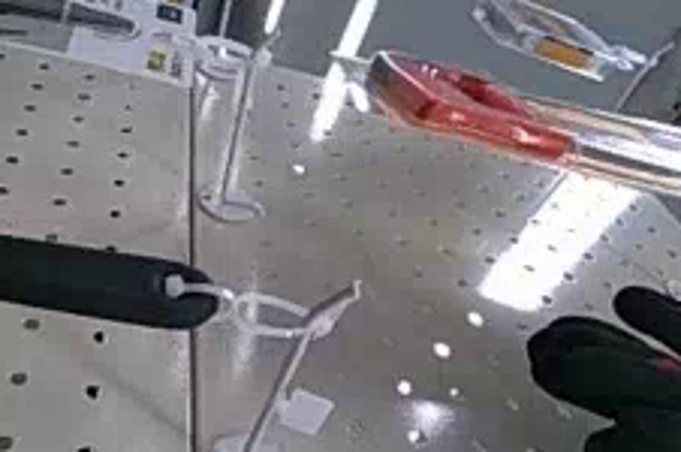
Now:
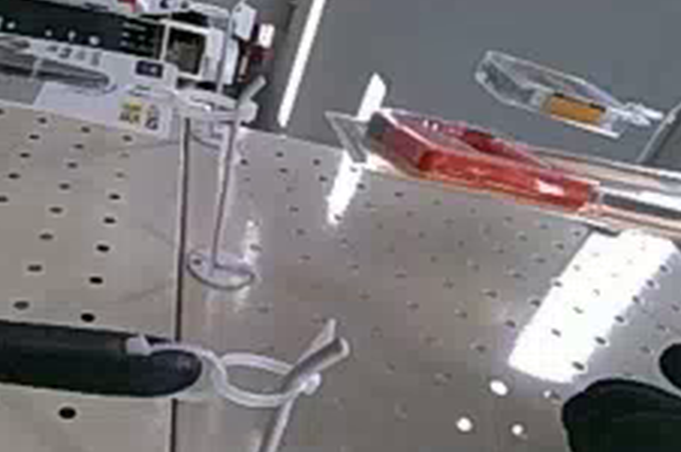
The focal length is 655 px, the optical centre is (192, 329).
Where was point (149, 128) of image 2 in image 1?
[173, 75]
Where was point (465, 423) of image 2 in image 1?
[444, 350]
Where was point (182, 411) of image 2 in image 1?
[201, 338]
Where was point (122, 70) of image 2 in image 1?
[144, 15]
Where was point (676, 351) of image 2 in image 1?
[629, 292]
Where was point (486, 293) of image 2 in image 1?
[468, 230]
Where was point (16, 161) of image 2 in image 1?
[31, 93]
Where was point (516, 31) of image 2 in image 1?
out of view
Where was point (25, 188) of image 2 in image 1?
[42, 121]
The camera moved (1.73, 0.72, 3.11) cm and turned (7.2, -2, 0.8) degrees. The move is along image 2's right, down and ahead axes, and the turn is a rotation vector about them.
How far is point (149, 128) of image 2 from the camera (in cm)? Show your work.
Match in image 1: (173, 75)
Lens distortion: small
With the camera's turn undone = (173, 75) rotated by (-7.2, 2, -0.8) degrees = (193, 166)
Parallax in x = 193 - 149 = 44 px
Pixels from centre = 193 - 192 = 1 px
Depth = (focal length · move right - pixels from centre · move ahead) / parallax = (655 · 1.73 - 1 · 3.11) / 44 = (1133.15 - 3.11) / 44 = 1130.04 / 44 = 25.7 cm
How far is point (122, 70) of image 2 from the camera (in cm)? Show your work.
Match in image 1: (144, 15)
Lens distortion: small
With the camera's turn undone = (144, 15) rotated by (-7.2, 2, -0.8) degrees = (165, 112)
Parallax in x = 165 - 122 = 43 px
Pixels from centre = 165 - 192 = -27 px
Depth = (focal length · move right - pixels from centre · move ahead) / parallax = (655 · 1.73 - (-27) · 3.11) / 43 = (1133.15 - (-83.97)) / 43 = 1217.12 / 43 = 28.3 cm
